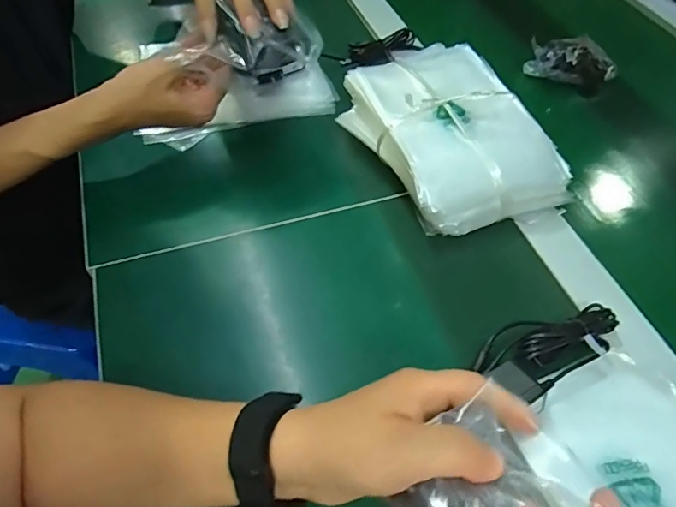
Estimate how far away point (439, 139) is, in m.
0.475
